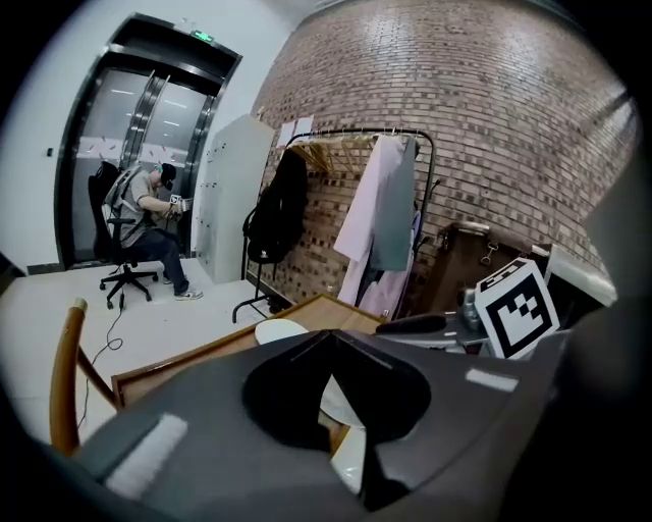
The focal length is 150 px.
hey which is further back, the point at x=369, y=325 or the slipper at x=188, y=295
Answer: slipper at x=188, y=295
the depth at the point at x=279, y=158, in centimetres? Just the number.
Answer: 138.2
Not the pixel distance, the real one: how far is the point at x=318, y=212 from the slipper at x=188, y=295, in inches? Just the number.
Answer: 55.5
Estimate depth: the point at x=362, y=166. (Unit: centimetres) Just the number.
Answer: 95.3
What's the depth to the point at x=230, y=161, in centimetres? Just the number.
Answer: 118.6
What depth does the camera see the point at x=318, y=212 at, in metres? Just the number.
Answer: 1.188
